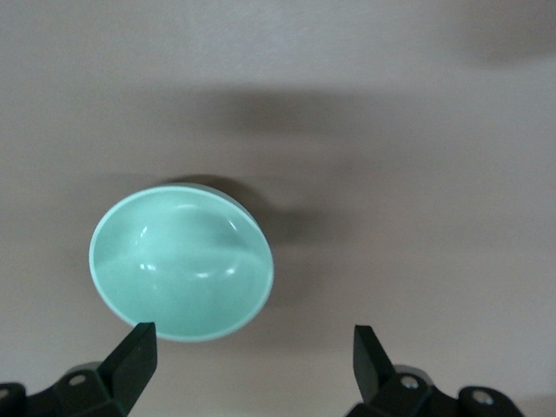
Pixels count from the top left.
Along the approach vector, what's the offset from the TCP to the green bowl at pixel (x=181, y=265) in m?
around 0.134 metres

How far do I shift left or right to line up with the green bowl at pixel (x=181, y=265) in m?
left by 0.075 metres

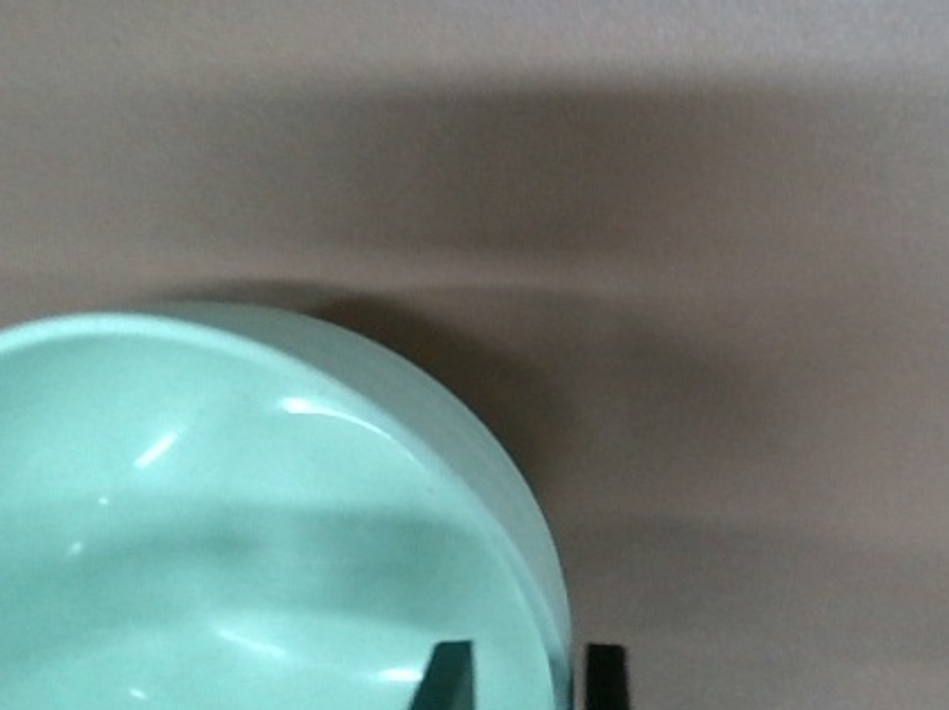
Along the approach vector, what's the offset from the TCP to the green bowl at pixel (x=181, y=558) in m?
around 0.037 metres

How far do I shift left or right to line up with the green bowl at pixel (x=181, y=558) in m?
left by 0.083 metres

